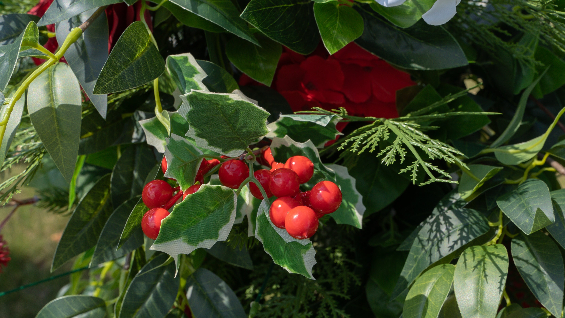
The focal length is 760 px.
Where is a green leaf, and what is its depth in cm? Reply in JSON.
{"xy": [426, 310], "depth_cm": 54.9}
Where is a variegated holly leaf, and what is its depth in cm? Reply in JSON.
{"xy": [325, 173], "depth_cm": 52.8}
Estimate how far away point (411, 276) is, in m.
0.56
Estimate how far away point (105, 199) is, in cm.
62.9
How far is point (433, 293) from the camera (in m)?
0.55
